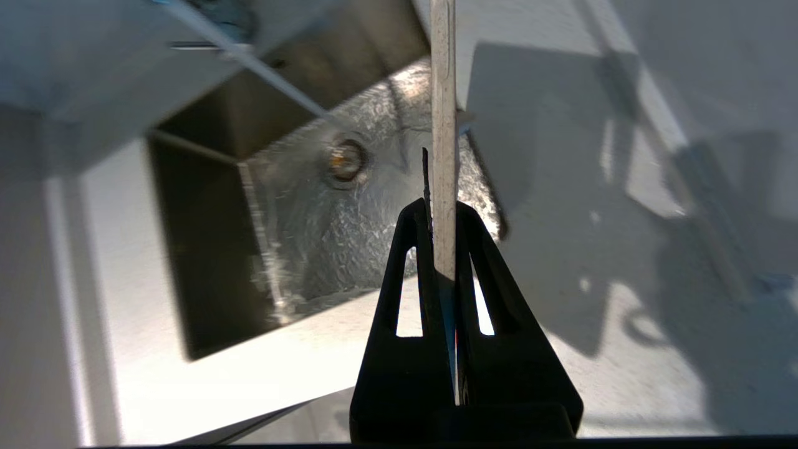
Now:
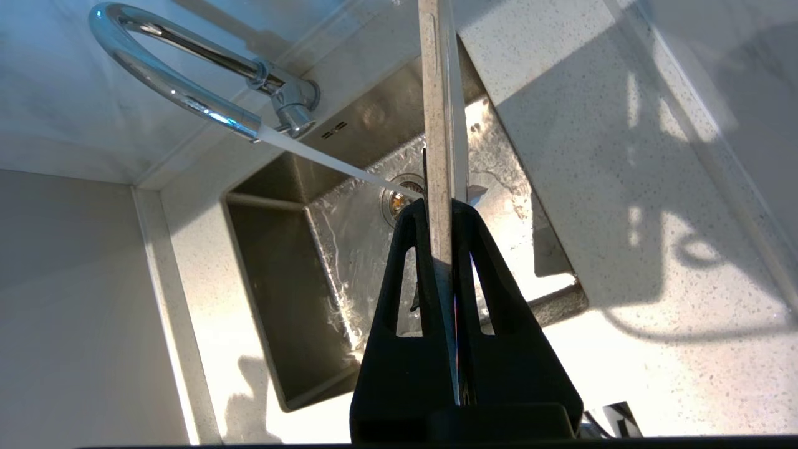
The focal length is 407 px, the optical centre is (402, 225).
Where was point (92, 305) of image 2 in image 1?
out of view
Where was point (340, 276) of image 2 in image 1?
[272, 235]
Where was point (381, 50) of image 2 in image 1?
out of view
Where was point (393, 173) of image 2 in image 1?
[335, 131]
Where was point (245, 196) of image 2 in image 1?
[171, 136]
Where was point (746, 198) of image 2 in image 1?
[660, 135]
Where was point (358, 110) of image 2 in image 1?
[301, 52]
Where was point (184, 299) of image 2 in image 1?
[89, 241]
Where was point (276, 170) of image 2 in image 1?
[207, 112]
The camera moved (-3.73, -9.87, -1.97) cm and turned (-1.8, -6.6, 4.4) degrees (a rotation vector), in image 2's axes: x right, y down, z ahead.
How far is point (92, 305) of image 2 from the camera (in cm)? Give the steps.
Match in image 1: out of view, so can't triangulate
Depth ≈ 69.4 cm
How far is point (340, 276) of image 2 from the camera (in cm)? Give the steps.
Match in image 1: (272, 235)
Lens distortion: small
Corrected for the turn = (272, 235) rotated by (1.8, 6.6, -4.4) degrees = (323, 230)
Parallax in y = 230 - 276 = -46 px
Pixels from centre = 230 - 225 = 5 px
Depth = (focal length * move down - pixels from centre * move ahead) / parallax = (407 * (-9.87) - 5 * (-1.97)) / (-46) = (-4017.09 - (-9.85)) / (-46) = -4007.24 / (-46) = 87.1 cm
